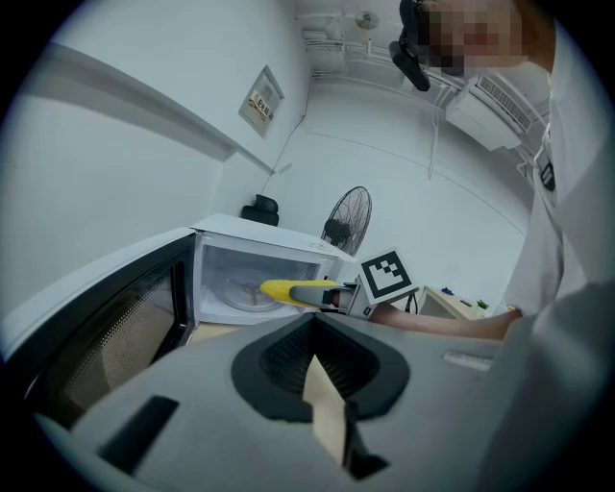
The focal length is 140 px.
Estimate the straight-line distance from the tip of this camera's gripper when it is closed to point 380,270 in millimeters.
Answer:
107

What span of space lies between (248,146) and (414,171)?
178.9cm

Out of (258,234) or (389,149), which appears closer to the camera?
(258,234)

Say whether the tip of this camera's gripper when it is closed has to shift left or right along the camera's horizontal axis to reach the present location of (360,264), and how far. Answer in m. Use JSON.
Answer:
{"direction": "right", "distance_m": 0.060}

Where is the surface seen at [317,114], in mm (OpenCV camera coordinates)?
(89, -1679, 1524)

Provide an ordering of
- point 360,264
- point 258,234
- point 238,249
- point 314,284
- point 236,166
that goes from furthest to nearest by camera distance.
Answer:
point 236,166 → point 258,234 → point 238,249 → point 314,284 → point 360,264

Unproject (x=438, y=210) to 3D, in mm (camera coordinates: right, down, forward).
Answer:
(1530, -390, 1385)

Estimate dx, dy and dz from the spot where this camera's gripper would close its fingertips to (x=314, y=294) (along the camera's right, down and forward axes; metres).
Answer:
(-0.002, 0.023, 0.099)

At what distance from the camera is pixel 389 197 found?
1.479 meters

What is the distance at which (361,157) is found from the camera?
4.883 ft

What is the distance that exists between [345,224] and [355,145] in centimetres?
107.7

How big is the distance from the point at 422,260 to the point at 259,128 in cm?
224.6

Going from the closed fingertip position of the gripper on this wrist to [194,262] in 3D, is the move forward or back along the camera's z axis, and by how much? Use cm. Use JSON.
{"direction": "forward", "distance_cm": 13.6}

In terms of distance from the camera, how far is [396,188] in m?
1.454

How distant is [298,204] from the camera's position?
66.17 inches

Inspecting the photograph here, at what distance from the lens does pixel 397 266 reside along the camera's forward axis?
0.170 m

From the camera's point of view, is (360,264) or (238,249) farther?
(238,249)

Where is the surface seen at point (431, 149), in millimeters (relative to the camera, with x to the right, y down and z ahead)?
(1514, -1178, 1304)

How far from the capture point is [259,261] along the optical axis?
58.2 cm

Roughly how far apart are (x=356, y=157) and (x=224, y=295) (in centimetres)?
179.5

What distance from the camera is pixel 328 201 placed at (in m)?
1.611

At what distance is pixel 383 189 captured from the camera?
4.863 ft

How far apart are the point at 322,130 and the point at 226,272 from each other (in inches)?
75.02

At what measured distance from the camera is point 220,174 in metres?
1.064

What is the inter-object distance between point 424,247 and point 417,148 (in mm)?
1215

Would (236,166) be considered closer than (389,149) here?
Yes

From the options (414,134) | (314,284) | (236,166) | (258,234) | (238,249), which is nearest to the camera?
(314,284)
